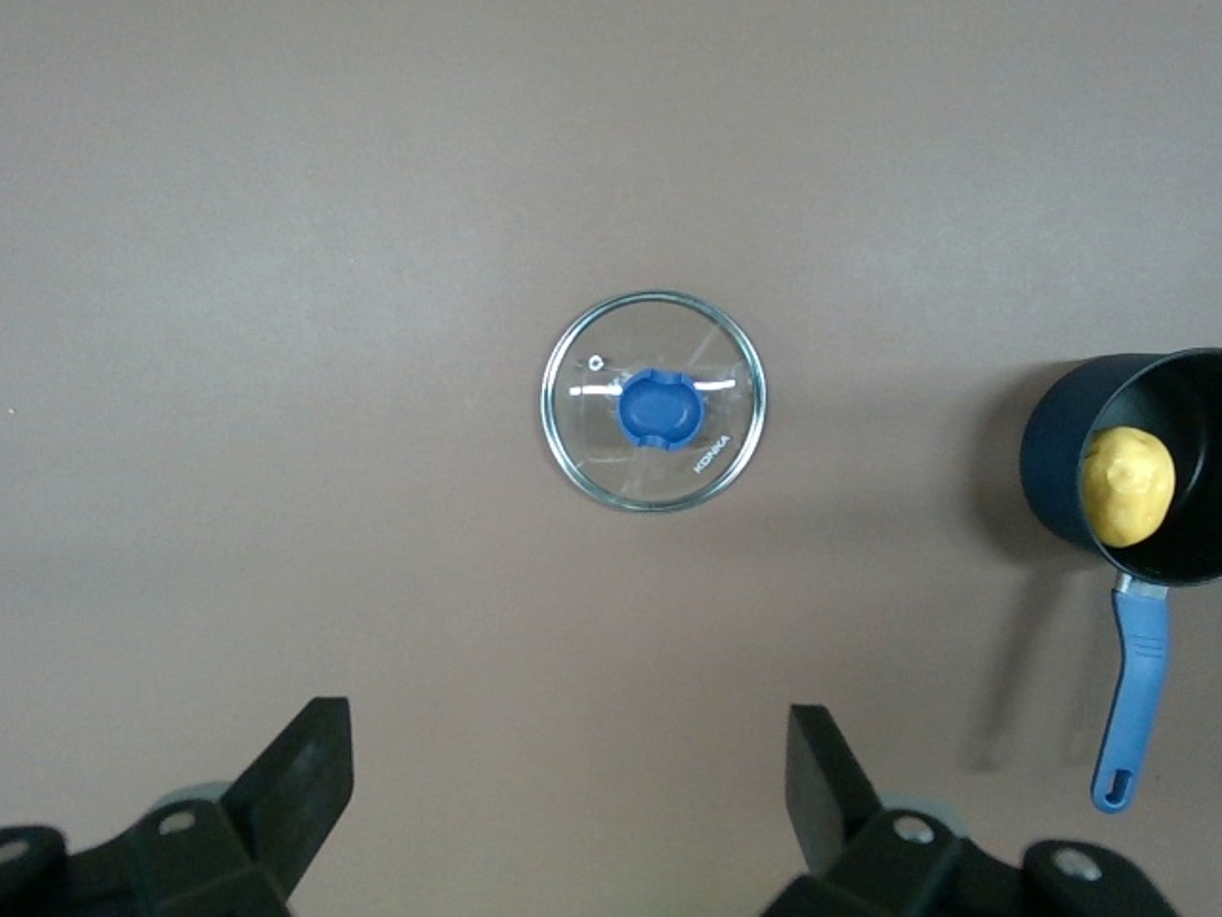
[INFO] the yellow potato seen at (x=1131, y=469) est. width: 6.2 centimeters.
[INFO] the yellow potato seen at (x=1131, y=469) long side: 8.9 centimeters.
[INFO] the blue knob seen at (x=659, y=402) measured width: 5.9 centimeters.
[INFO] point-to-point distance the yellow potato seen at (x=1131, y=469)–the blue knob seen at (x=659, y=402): 35.1 centimeters.
